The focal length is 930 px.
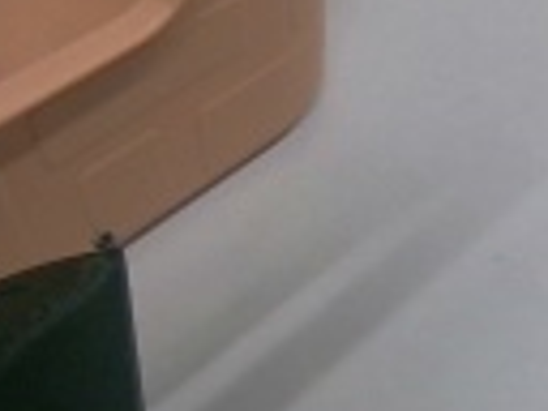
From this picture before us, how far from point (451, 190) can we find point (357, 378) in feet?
0.158

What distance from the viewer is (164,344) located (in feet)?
0.596

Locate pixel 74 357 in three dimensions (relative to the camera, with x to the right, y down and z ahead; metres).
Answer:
(-0.015, 0.012, 0.081)

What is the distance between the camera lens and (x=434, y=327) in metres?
0.177

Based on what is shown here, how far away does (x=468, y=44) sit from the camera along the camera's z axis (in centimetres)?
22.4

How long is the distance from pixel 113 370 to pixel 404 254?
0.359 feet

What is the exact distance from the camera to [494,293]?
0.180m

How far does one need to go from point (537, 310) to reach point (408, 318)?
0.083ft

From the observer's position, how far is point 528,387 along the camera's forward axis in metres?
0.167

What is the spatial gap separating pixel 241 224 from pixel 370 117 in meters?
0.039

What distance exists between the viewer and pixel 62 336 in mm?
80

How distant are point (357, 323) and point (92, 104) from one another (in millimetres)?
61

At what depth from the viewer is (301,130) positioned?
21.2 cm

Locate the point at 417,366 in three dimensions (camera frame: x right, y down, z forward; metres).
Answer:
(0.027, 0.030, 0.172)

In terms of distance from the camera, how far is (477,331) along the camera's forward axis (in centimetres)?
17.5

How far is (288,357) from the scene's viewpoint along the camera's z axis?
0.580ft

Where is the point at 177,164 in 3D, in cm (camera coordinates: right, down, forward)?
(-1.7, -0.8, 19.0)
